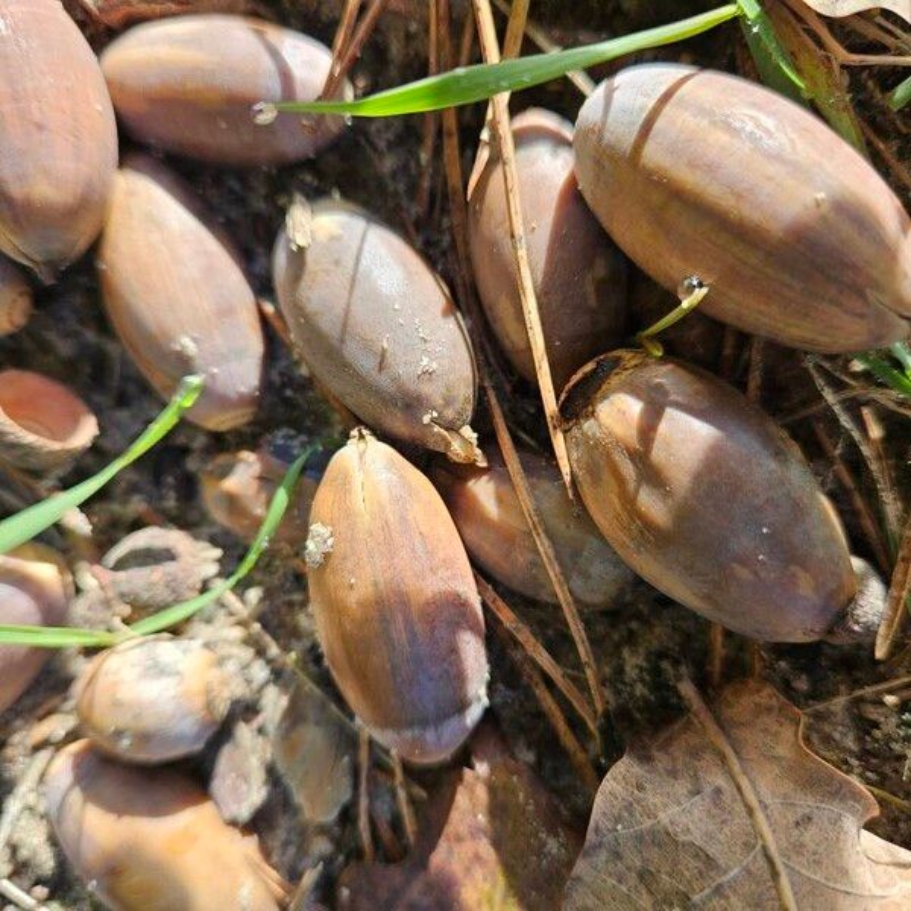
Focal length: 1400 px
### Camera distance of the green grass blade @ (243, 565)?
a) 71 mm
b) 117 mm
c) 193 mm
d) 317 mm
b)

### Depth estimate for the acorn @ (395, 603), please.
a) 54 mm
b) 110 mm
b)

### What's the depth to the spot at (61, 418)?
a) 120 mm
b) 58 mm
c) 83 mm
a)

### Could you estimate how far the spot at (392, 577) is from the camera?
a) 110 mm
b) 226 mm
a)

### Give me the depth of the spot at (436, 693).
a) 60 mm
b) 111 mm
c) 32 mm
b)

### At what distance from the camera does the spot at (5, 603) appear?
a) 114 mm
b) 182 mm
a)

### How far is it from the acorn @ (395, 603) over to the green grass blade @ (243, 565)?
15 mm

